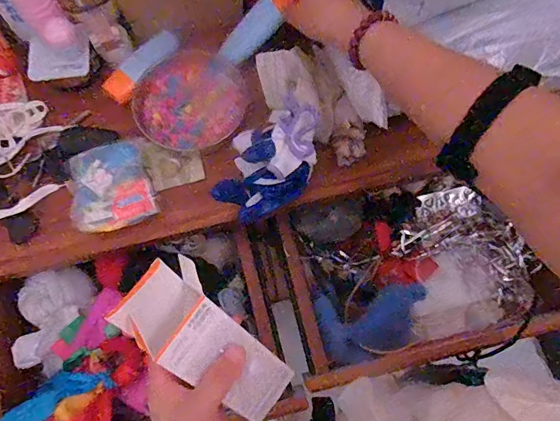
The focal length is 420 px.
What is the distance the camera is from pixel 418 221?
0.615 meters

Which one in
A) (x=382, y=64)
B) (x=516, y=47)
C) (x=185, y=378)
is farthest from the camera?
(x=516, y=47)

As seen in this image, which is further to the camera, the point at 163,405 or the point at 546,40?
the point at 546,40

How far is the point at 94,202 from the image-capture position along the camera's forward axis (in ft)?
1.570

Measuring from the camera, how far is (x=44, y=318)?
1.749 ft

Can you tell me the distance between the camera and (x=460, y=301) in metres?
0.570

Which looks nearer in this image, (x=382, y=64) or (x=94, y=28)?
(x=382, y=64)

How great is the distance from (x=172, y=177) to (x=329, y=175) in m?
0.196

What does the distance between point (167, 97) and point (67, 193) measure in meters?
0.170

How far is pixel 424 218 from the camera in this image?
0.619m

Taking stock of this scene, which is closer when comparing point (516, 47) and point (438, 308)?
point (516, 47)

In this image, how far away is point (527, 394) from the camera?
270 mm

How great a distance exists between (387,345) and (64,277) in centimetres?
43.3

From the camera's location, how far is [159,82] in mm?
552

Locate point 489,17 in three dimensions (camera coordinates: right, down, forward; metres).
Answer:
(0.216, -0.196, 0.448)

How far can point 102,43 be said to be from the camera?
0.530 meters

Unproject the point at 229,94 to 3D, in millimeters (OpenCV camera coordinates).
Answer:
(-64, -144, 542)

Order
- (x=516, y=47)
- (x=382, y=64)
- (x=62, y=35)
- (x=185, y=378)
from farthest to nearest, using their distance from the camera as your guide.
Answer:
1. (x=62, y=35)
2. (x=516, y=47)
3. (x=382, y=64)
4. (x=185, y=378)

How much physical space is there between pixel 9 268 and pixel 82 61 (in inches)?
10.49

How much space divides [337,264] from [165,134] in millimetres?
272

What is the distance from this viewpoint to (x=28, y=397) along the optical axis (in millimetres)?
506

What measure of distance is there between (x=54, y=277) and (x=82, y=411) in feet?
0.601

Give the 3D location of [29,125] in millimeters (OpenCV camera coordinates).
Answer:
(-311, -103, 532)
